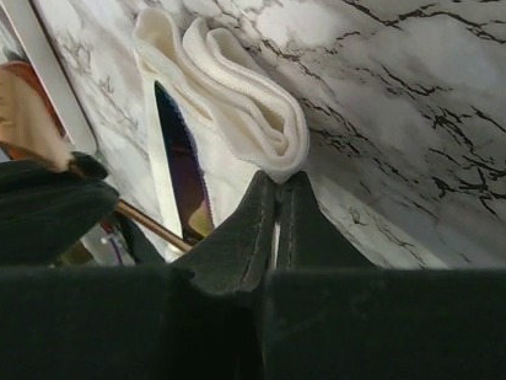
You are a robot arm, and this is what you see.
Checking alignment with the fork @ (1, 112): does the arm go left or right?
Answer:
left
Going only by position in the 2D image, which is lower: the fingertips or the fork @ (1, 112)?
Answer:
the fingertips
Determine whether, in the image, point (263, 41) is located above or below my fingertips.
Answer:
above
